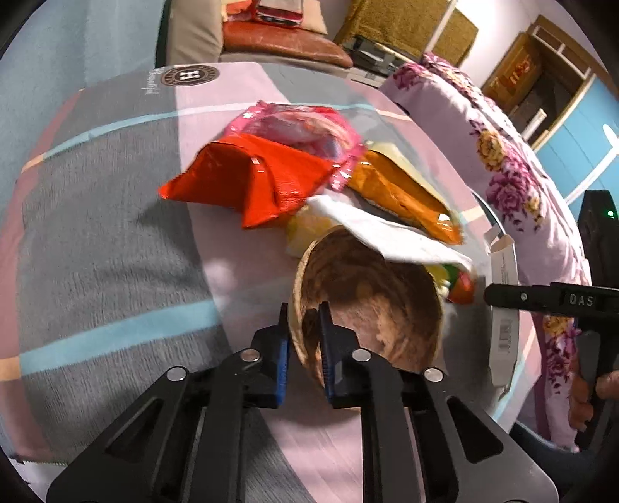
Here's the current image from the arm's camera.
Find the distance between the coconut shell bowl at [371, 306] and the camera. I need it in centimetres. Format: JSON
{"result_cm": 14.3}
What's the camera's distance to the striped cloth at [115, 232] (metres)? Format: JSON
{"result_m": 0.119}
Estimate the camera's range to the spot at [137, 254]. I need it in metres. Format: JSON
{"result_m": 0.119}
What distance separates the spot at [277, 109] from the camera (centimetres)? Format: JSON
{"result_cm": 17.4}
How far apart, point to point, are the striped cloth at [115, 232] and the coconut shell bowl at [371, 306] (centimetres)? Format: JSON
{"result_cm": 17.2}
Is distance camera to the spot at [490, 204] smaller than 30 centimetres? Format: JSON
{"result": false}
